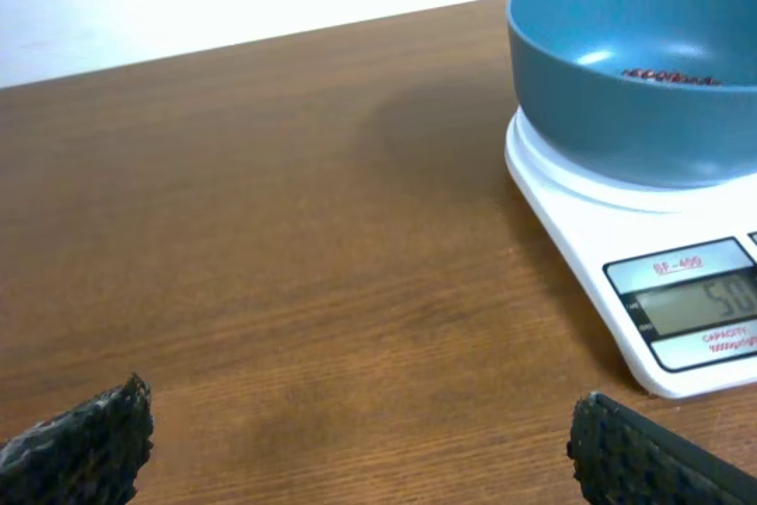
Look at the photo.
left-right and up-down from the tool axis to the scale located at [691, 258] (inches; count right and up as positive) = [+6.0, -0.9]
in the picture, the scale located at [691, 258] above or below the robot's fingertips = above
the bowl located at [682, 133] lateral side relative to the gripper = right
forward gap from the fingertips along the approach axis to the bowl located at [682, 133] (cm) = 11.4
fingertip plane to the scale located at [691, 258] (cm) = 11.8
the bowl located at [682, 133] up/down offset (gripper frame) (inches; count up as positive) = +1.4
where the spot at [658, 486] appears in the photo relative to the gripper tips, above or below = below
